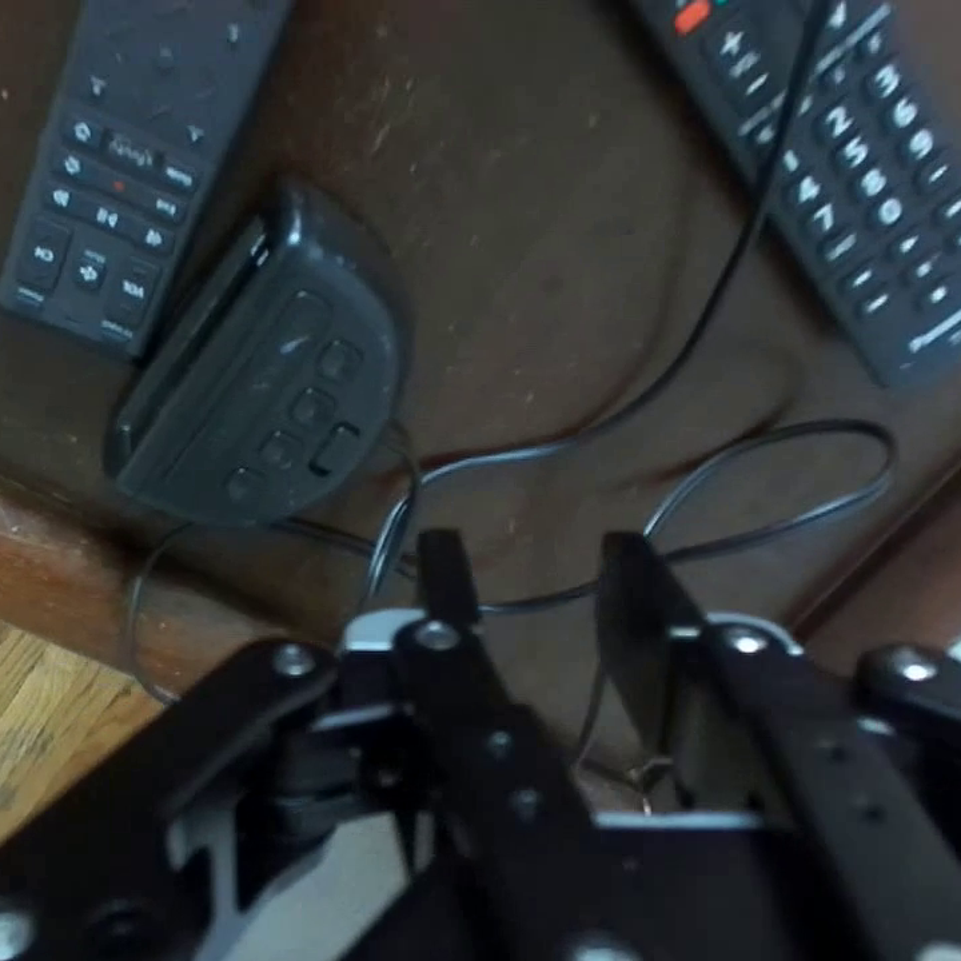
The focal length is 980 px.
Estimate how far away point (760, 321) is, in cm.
31.3
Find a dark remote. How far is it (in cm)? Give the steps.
Position in the image: (168, 58)
Edge pixels: (49, 115), (214, 181)
Apparent size = √((214 − 49)² + (181 − 115)²) = 178 px
True size ≈ 4.3 cm
Depth = focal length × true size ÷ apparent size = 980 × 4.3 ÷ 178 = 23.7 cm
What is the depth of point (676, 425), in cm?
33.1
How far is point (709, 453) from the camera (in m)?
0.338
